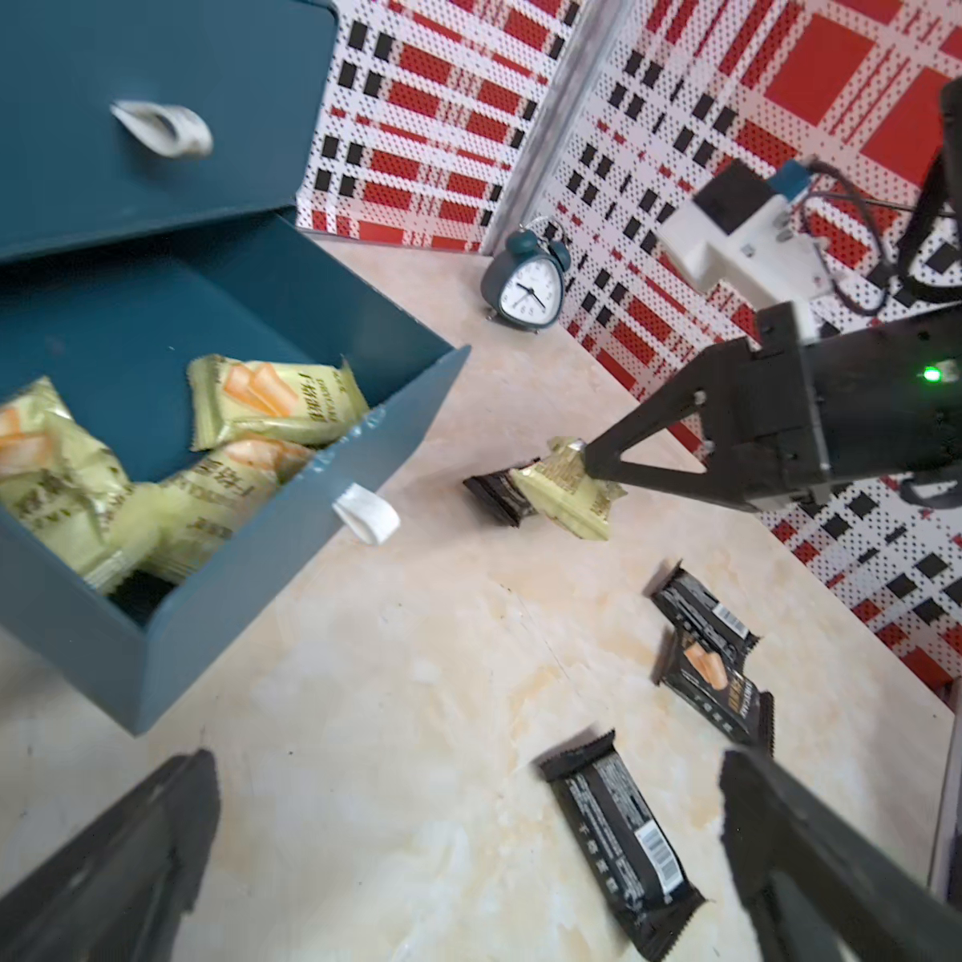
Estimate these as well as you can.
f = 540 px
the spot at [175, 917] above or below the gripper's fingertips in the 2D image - below
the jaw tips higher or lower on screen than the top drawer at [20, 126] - lower
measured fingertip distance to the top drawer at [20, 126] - 0.18 m
